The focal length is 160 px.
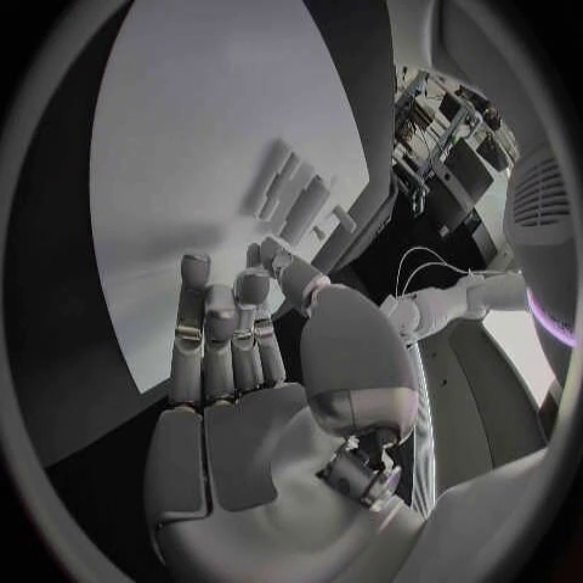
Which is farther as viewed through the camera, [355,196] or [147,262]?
[355,196]

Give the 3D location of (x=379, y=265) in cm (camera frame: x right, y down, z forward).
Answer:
(190.1, -42.9, 306.1)

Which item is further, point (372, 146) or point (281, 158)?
point (372, 146)

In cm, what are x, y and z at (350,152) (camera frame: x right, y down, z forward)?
(8.4, -14.8, 17.9)

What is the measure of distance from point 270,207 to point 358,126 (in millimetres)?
147

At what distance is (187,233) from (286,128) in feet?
0.326

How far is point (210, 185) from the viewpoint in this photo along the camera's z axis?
3.82 inches

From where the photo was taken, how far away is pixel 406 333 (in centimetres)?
37.3

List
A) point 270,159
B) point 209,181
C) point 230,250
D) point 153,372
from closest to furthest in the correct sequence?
point 209,181, point 270,159, point 230,250, point 153,372

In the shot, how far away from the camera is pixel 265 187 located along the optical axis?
132 millimetres

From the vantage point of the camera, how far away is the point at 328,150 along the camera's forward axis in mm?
150

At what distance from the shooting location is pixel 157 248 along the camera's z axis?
0.095 metres

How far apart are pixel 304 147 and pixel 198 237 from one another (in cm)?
11.2

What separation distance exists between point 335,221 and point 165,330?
0.335 m

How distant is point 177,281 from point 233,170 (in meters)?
0.093

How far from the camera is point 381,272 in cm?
304.2

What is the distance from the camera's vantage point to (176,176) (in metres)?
0.075

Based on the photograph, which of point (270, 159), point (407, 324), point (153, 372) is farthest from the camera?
point (407, 324)

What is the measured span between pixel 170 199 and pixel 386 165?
1.487 feet

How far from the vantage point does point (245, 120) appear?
0.080 m

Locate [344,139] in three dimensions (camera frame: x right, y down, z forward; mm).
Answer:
(66, -140, 152)

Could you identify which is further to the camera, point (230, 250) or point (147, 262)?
point (230, 250)

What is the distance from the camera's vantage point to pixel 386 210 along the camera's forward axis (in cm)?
103.0
